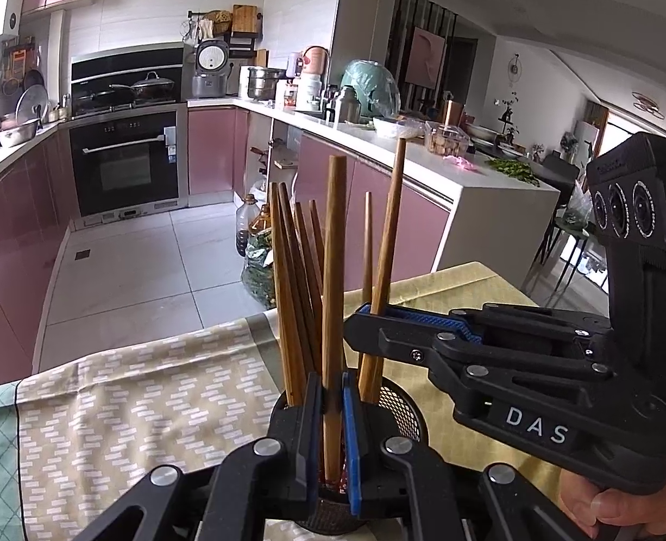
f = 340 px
1. Has the patterned tablecloth at (x=120, y=434) got more than 9 centimeters of space between it and the camera?
yes
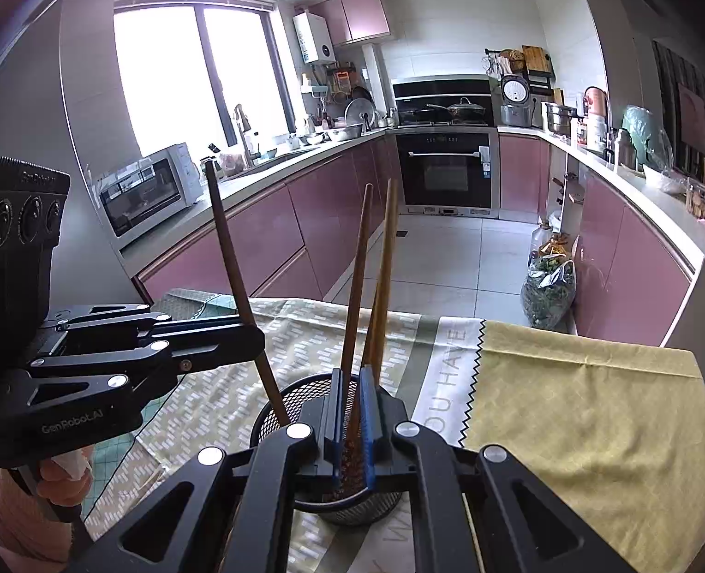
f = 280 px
2. Has the patterned cloth at (x=577, y=426) got more than 40 centimeters of space between it and the camera?
no
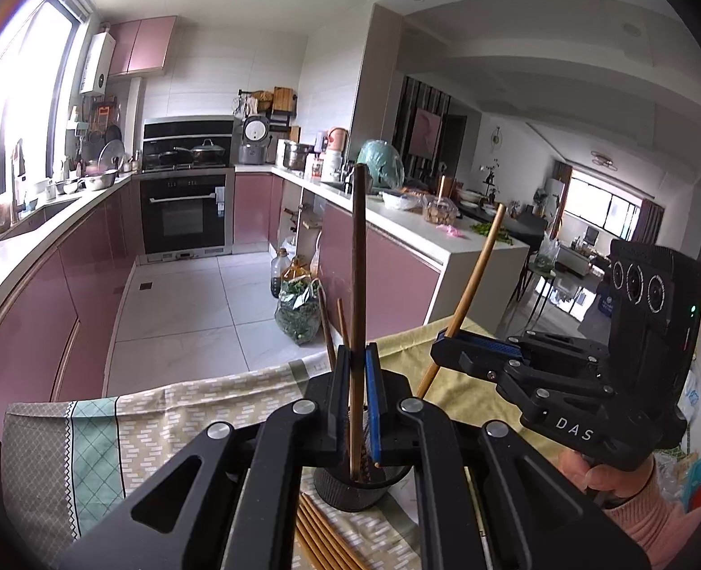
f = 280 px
3. Has the spot at pixel (x=357, y=119) got more than 100 centimeters of space between it and the camera?
yes
